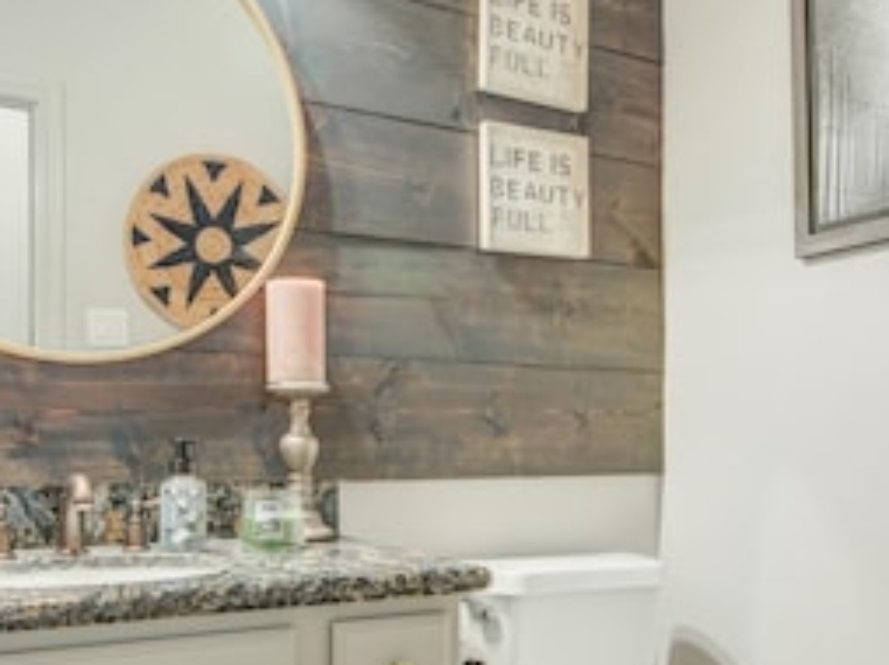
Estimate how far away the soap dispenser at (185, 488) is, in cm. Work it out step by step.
Endpoints: (182, 438), (182, 550)
Real size ≈ 18.8 cm
Apparent size = 550 - 438 = 112 px
Focal length ≈ 1010 px
Distance = focal length · real size / apparent size = 1010 · 18.8 / 112 = 169.5 cm
